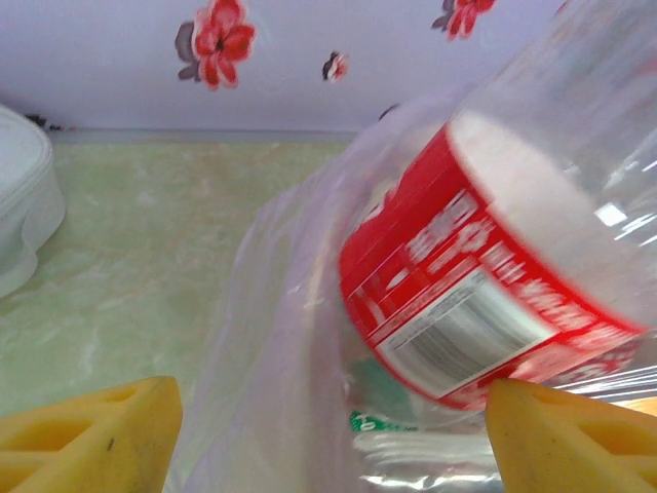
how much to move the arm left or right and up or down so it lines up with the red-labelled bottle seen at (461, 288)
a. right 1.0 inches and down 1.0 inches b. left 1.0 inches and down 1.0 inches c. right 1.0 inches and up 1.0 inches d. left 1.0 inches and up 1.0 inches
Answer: c.
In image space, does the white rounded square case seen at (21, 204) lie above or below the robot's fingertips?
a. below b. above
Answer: b.
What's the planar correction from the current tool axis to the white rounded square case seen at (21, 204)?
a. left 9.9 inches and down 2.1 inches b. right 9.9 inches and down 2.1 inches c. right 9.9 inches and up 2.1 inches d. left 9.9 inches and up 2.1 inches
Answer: a.
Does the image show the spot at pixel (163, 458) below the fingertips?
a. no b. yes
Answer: b.
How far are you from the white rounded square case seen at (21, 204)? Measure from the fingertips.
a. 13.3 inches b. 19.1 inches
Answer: a.
